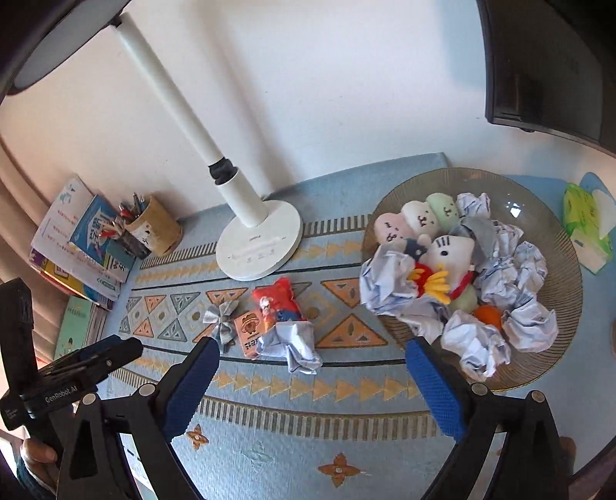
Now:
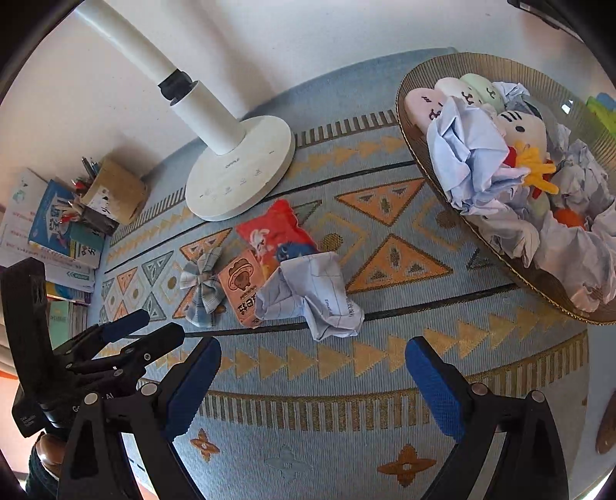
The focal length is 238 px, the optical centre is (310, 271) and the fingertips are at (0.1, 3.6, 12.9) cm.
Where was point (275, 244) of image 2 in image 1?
[275, 309]
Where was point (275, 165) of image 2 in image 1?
[285, 250]
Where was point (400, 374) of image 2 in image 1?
[342, 404]
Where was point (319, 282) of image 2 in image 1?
[297, 338]
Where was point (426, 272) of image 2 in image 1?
[369, 342]
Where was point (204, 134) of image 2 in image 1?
[236, 209]
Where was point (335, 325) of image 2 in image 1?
[303, 366]
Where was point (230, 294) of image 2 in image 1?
[241, 334]
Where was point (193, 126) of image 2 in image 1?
[229, 202]
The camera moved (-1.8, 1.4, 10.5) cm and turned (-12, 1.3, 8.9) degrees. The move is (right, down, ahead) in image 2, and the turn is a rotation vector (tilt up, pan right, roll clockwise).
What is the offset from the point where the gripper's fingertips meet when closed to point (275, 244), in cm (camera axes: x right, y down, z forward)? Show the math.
Same point in image 1: (275, 309)
Lens distortion: too large to triangulate
Depth by eye ≈ 18.5 cm
Right of the camera = (x − centre x) × depth / focal length = (275 − 310) × 18.5 / 238 = -2.7 cm
Down from the camera = (y − centre y) × depth / focal length = (244 − 271) × 18.5 / 238 = -2.1 cm
From the fingertips = (right, down, depth) − fingertips = (-2.7, -2.1, 18.5) − (0.1, 3.6, 12.9) = (-2.8, -5.7, 5.6) cm
Between the fingers? no
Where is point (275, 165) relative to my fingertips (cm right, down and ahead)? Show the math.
Same point in image 1: (285, 250)
Lens distortion: too large to triangulate
Depth by eye ≈ 22.4 cm
Right of the camera ≈ -3.6 cm
Down from the camera ≈ -10.8 cm
From the fingertips = (right, down, depth) − fingertips = (-3.6, -10.8, 22.4) − (0.1, 3.6, 12.9) = (-3.7, -14.4, 9.5) cm
Between the fingers? no
